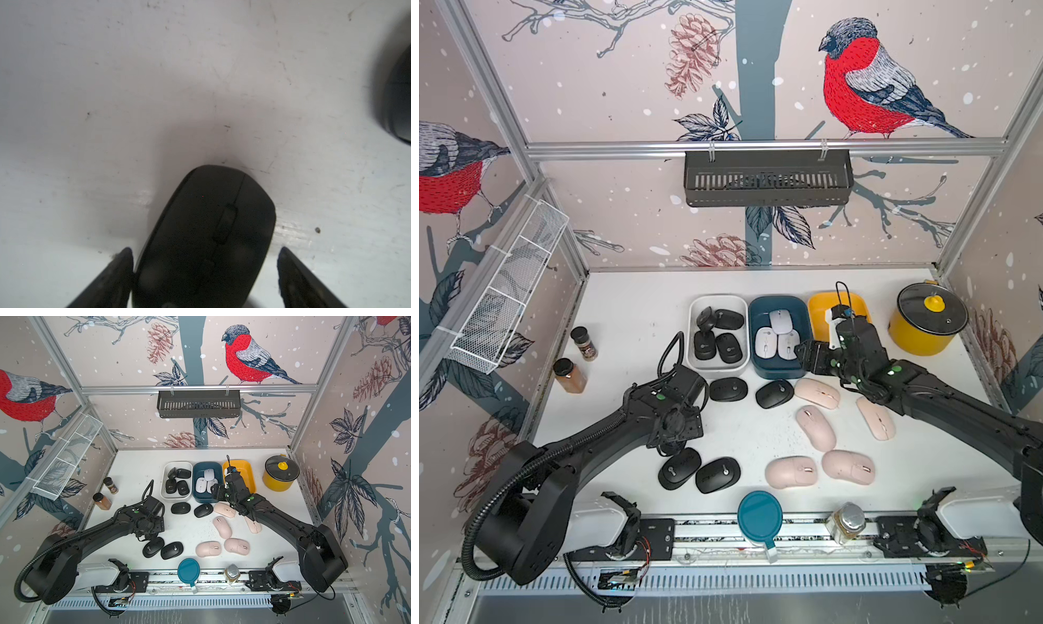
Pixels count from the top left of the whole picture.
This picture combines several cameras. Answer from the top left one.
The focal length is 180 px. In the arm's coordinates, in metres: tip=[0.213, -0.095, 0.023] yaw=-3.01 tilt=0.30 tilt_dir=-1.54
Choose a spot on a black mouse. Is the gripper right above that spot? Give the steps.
Black mouse: pixel (198, 208)
Spot straight below the gripper: (204, 255)
Offset right in the image ≈ -0.002 m
Offset up in the image ≈ 0.029 m
Image right, in the arm's axes = (cos(yaw), sin(yaw)) = (cos(-3.01), sin(-3.01)) = (-0.991, -0.131)
Image up, in the arm's axes = (-sin(yaw), cos(yaw)) = (0.131, -0.991)
Move = offset right × image right + offset up × image up = -0.002 × (-0.991, -0.131) + 0.029 × (0.131, -0.991) = (0.006, -0.028) m
Goal = tip + move = (0.213, -0.095) + (0.006, -0.028) = (0.219, -0.123) m
Length of the move = √(0.006² + (-0.028)²) = 0.029 m
Lined up (within 0.02 m)? 0.029 ≥ 0.02, so no
